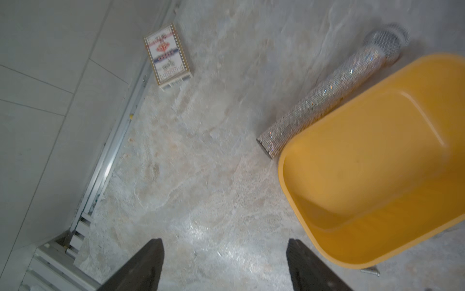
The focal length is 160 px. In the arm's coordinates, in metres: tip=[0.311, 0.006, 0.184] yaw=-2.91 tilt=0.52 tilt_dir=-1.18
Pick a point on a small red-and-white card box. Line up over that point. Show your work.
Small red-and-white card box: pixel (167, 56)
Going straight down, the gripper lands at: (236, 189)
Error right in the picture: about -0.112 m
Error up in the picture: about 0.207 m
Picture right, in the arm's axes = (cos(yaw), sin(yaw)) = (cos(-2.91), sin(-2.91)) = (-0.973, -0.230)
Picture up, in the arm's axes = (-sin(yaw), cos(yaw)) = (0.230, -0.973)
Move = error right * picture right + error up * picture up = -0.112 * (-0.973, -0.230) + 0.207 * (0.230, -0.973) = (0.157, -0.176) m
Target = tip + move = (0.311, 0.006) + (0.157, -0.176) = (0.468, -0.170) m
Distance to move = sqrt(0.157^2 + (-0.176)^2) = 0.236 m
Lined up before moving (within 0.02 m)? 0.236 >= 0.02, so no
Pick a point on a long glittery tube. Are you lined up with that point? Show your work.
Long glittery tube: pixel (324, 96)
Going straight down, the gripper lands at: (236, 189)
Error right in the picture: about 0.126 m
Error up in the picture: about 0.129 m
Picture right, in the arm's axes = (cos(yaw), sin(yaw)) = (cos(-2.91), sin(-2.91)) = (-0.973, -0.230)
Picture up, in the arm's axes = (-sin(yaw), cos(yaw)) = (0.230, -0.973)
Move = error right * picture right + error up * picture up = 0.126 * (-0.973, -0.230) + 0.129 * (0.230, -0.973) = (-0.093, -0.154) m
Target = tip + move = (0.311, 0.006) + (-0.093, -0.154) = (0.218, -0.148) m
Distance to move = sqrt((-0.093)^2 + (-0.154)^2) = 0.180 m
Lined up (within 0.02 m)? 0.180 >= 0.02, so no
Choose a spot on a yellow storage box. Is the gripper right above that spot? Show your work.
Yellow storage box: pixel (372, 156)
Going straight down, the gripper lands at: (236, 189)
Error right in the picture: about 0.203 m
Error up in the picture: about 0.051 m
Picture right, in the arm's axes = (cos(yaw), sin(yaw)) = (cos(-2.91), sin(-2.91)) = (-0.973, -0.230)
Picture up, in the arm's axes = (-sin(yaw), cos(yaw)) = (0.230, -0.973)
Move = error right * picture right + error up * picture up = 0.203 * (-0.973, -0.230) + 0.051 * (0.230, -0.973) = (-0.186, -0.096) m
Target = tip + move = (0.311, 0.006) + (-0.186, -0.096) = (0.125, -0.090) m
Distance to move = sqrt((-0.186)^2 + (-0.096)^2) = 0.209 m
Lined up (within 0.02 m)? 0.209 >= 0.02, so no
